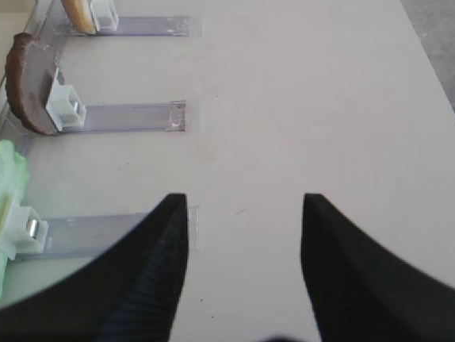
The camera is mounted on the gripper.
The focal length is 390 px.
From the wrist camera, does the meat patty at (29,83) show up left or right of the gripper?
Left.

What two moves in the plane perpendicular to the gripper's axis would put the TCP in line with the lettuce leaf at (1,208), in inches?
Left by 6.9 in, down by 3.3 in.

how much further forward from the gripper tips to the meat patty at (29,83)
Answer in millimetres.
217 mm.

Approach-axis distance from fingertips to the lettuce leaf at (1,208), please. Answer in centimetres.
14.2 cm.

